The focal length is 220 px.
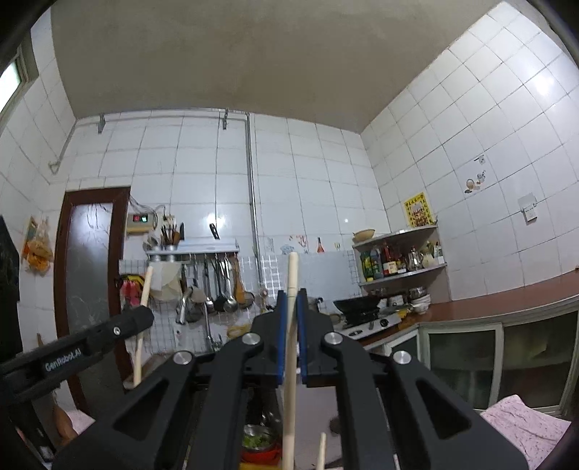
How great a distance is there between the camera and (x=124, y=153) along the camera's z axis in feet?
4.27

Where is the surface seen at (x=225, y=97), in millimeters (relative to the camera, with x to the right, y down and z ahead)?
(-567, -1222, 1606)

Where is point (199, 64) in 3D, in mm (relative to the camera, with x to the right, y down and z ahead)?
(-689, -1309, 1200)

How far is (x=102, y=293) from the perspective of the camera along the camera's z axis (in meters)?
1.03

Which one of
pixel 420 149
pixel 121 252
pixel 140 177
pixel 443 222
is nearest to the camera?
pixel 121 252

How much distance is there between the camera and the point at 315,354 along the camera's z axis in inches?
2.86

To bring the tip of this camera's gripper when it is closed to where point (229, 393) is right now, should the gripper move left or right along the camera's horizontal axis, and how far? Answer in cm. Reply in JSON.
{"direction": "left", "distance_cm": 1.9}

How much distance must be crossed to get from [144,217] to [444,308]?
213.5 cm

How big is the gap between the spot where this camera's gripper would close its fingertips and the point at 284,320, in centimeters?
3.9

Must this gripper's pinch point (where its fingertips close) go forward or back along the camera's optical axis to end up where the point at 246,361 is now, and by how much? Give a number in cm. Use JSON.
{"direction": "back", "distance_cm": 6.0}

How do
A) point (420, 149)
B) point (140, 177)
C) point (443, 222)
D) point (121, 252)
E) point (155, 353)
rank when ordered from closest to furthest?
point (155, 353)
point (121, 252)
point (140, 177)
point (443, 222)
point (420, 149)

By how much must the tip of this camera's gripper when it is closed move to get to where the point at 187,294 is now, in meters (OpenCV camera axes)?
(-0.511, 0.248, 0.871)

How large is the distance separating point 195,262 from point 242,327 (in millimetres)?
485

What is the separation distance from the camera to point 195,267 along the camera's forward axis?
4.180 feet

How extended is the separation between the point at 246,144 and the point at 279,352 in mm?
1889

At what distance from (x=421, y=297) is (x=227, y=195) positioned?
169.1 centimetres

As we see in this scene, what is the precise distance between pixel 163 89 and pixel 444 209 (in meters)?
2.50

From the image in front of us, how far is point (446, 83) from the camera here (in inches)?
47.07

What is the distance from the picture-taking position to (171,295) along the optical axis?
1.10m

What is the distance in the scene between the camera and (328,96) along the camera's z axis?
69.86 inches

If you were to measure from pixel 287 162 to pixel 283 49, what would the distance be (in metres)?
0.97

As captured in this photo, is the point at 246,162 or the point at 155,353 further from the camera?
the point at 246,162

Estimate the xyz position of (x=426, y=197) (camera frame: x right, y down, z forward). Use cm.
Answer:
(116.4, -34.4, 164.0)

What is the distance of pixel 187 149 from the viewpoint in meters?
1.52

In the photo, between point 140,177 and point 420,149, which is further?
point 420,149

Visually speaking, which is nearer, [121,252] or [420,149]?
[121,252]

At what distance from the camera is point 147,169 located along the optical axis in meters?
1.35
